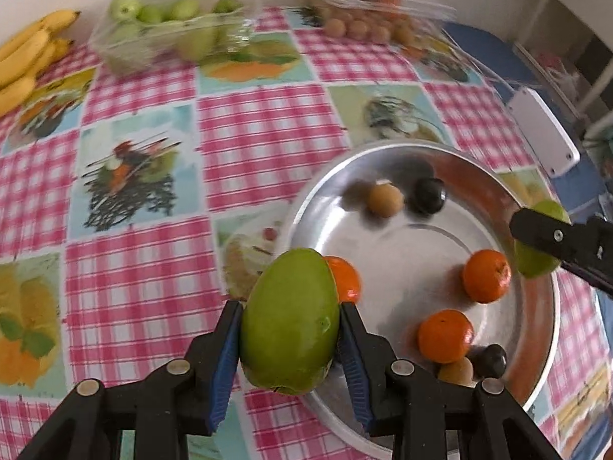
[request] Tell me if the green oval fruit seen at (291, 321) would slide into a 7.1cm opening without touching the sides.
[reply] Yes
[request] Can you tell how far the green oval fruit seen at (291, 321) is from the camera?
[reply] 9.8cm
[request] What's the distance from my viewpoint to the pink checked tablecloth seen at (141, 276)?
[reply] 19.9cm
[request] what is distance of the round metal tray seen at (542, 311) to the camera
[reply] 18.2cm
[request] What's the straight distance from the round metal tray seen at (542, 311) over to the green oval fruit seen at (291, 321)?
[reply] 22.9cm
